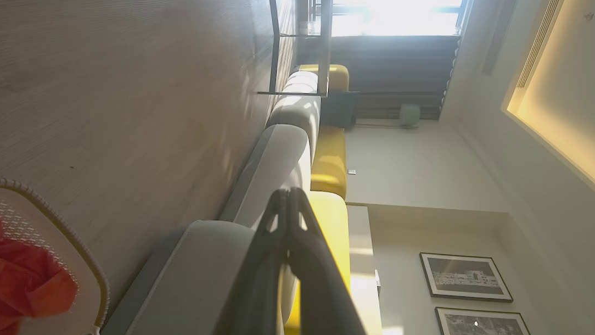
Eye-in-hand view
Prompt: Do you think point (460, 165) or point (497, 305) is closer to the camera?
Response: point (497, 305)

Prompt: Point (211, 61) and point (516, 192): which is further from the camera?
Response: point (516, 192)

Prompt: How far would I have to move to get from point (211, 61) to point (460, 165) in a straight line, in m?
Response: 2.97

